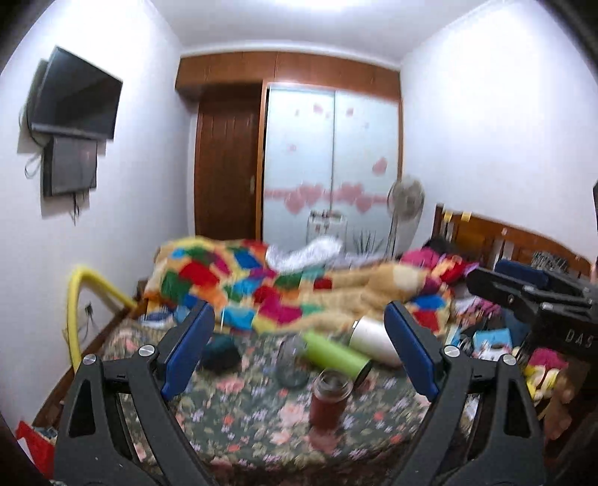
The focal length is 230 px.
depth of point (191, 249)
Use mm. 1027 mm.
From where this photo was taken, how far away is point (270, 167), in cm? 227.9 cm.
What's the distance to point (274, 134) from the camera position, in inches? 86.5 in.
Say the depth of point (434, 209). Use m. 1.821 m.
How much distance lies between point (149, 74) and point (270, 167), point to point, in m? 1.593 m.
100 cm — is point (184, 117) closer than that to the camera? No.
